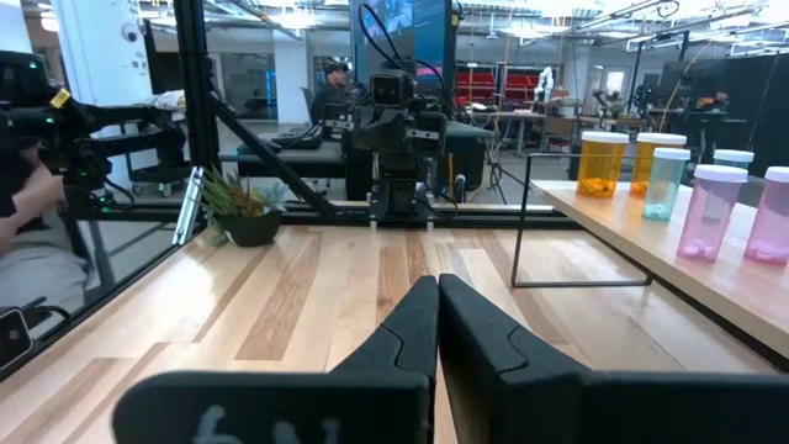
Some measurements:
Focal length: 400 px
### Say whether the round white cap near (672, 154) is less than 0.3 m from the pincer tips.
no

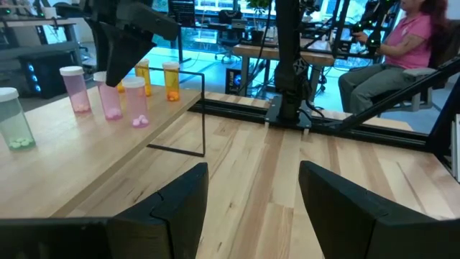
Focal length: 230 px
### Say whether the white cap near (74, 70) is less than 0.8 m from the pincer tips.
yes

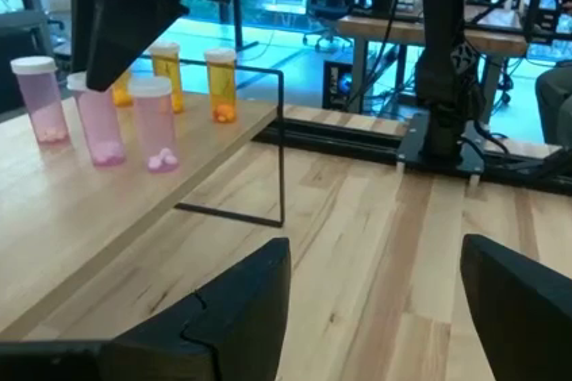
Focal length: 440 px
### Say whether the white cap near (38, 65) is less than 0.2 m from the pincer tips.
no

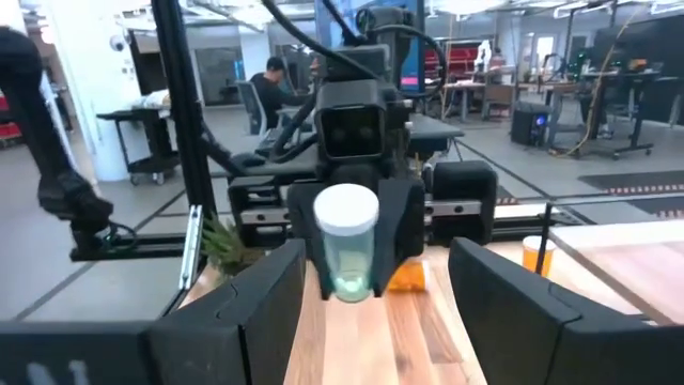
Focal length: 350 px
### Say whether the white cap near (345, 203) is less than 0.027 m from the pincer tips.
no

